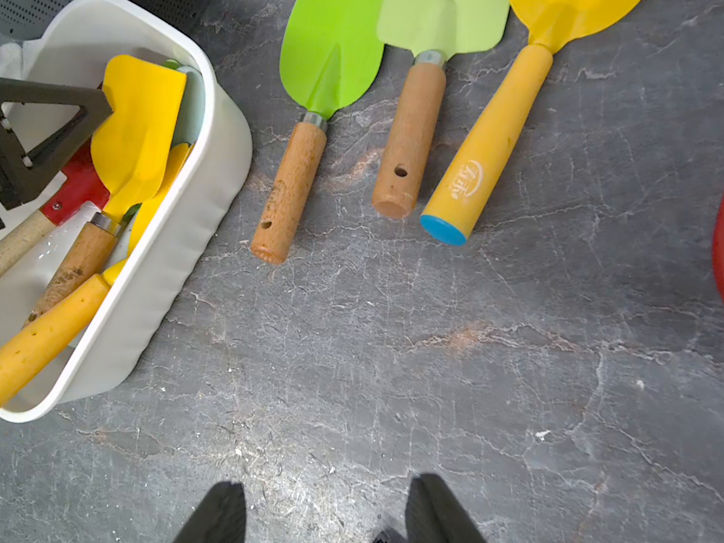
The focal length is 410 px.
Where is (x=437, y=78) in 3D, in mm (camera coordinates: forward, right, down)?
(230, 40, -98)

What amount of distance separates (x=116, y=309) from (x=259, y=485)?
132mm

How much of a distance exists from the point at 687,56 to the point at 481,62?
0.310ft

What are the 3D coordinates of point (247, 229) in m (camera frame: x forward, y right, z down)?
(0.273, -0.079, -0.027)

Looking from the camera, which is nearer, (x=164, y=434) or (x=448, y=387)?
(x=448, y=387)

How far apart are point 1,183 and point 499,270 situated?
0.929 feet

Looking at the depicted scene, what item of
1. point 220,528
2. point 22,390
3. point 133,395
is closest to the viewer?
point 220,528

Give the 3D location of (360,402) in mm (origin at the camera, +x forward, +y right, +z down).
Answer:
(235, -2, 71)

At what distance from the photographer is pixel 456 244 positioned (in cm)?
21.3

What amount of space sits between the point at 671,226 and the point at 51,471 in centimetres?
43.4

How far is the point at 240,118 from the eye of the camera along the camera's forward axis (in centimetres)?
25.5

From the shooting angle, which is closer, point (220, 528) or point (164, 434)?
point (220, 528)

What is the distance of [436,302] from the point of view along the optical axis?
0.758 ft

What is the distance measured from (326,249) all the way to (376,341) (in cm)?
6.1

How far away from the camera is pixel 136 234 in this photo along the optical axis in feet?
0.890

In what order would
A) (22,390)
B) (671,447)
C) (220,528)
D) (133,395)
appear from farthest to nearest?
1. (133,395)
2. (22,390)
3. (671,447)
4. (220,528)

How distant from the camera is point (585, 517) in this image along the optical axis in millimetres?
198

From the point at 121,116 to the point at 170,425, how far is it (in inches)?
8.01

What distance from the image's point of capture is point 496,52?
0.241 metres

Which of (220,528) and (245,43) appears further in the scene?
(245,43)

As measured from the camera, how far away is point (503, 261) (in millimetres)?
224

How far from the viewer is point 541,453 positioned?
20.6 cm

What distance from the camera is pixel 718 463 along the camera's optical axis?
188 mm
